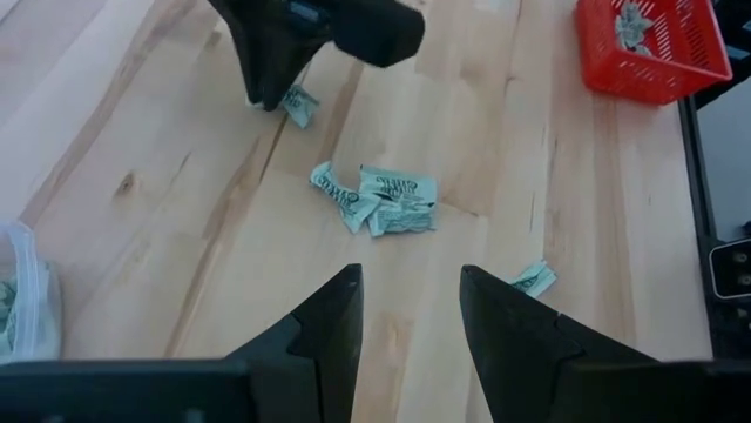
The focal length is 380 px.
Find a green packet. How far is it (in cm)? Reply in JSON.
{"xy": [358, 203], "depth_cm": 27.1}
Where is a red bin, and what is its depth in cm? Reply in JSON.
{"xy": [658, 78], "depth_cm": 34.4}
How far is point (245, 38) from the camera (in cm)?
24.8
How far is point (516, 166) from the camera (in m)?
0.323
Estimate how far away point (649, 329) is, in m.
0.285
